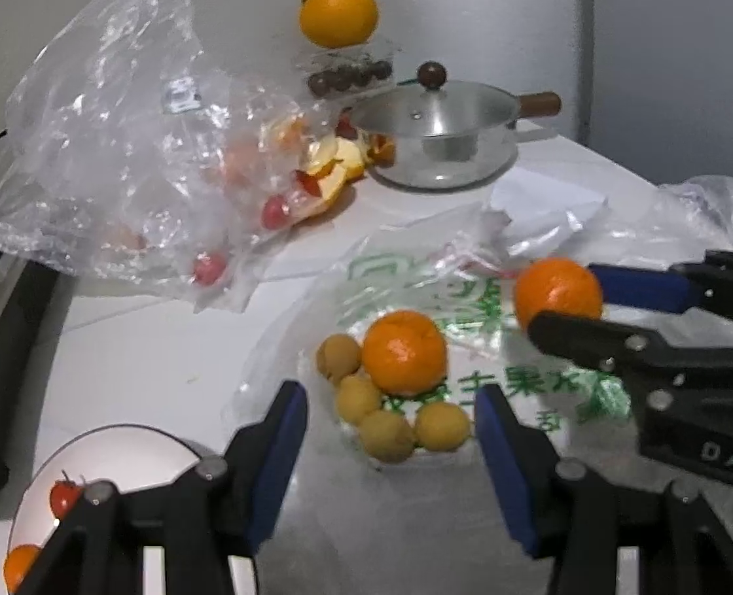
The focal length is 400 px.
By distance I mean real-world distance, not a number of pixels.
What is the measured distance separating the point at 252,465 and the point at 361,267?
16.0 centimetres

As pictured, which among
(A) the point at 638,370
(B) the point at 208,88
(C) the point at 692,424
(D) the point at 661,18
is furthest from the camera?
(D) the point at 661,18

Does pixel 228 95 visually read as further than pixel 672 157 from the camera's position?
No

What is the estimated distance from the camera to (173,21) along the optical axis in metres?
0.24

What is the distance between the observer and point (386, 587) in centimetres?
14.1

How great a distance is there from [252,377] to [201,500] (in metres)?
0.13

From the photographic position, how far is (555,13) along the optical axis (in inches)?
22.73

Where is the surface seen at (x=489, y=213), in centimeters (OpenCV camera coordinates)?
(6.6, -4.5, 20.5)

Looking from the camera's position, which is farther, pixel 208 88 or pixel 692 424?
pixel 208 88

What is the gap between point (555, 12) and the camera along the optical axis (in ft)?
1.88

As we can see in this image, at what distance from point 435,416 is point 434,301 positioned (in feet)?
0.28

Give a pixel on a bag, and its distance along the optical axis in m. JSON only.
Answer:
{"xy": [561, 387], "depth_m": 0.196}

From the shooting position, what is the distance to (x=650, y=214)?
0.720ft

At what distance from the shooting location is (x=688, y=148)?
0.37 m

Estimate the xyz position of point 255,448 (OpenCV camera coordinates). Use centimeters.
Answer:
(-2.6, 3.6, 8.7)

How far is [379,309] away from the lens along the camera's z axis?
230 mm

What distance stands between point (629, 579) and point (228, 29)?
0.67 metres

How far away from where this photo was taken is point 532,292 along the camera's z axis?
0.15 m
